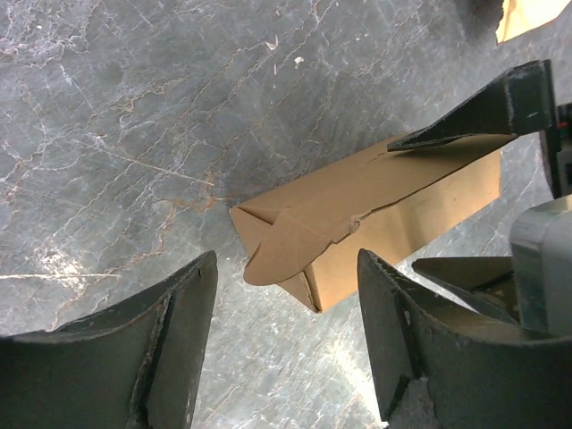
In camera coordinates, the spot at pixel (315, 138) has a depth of 29 centimeters.
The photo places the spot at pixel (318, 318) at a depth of 31 centimeters.
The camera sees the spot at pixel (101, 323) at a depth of 8 centimeters.
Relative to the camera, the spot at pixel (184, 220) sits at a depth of 25 centimeters.
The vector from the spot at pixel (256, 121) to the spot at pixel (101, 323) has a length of 22 centimeters.
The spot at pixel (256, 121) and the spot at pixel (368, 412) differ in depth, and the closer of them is the spot at pixel (256, 121).
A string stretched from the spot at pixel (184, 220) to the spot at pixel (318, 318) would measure 15 centimeters.
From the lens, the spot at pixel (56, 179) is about 21 centimeters away.
